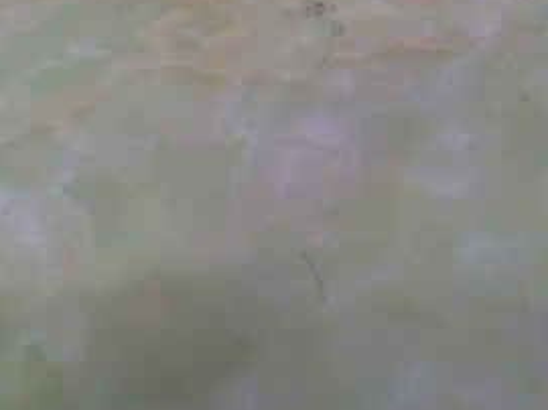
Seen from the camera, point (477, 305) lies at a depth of 6.8 inches.
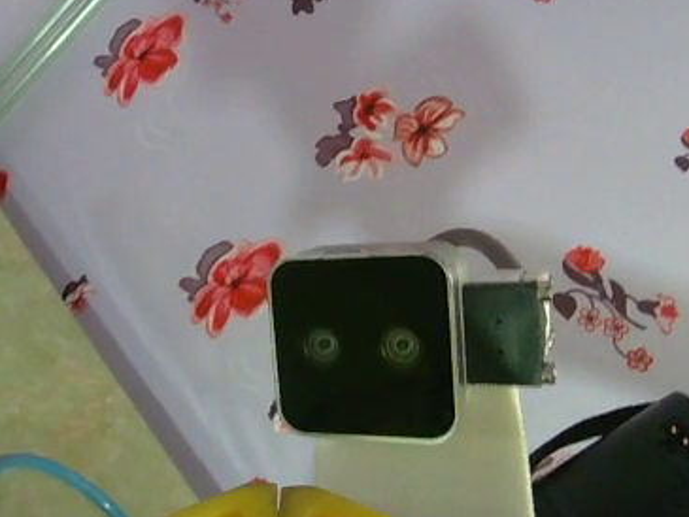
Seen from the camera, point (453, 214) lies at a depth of 27.7 inches.
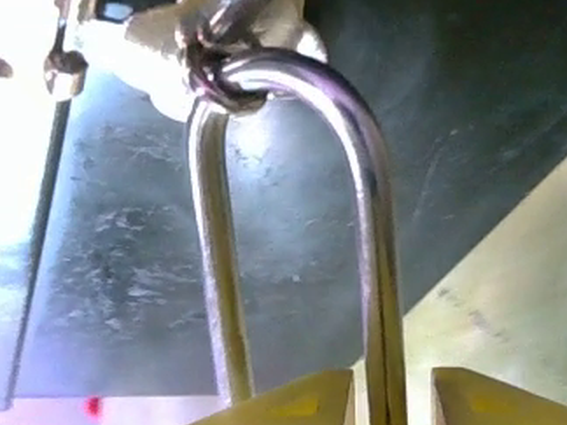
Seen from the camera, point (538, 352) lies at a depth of 4.1 inches.
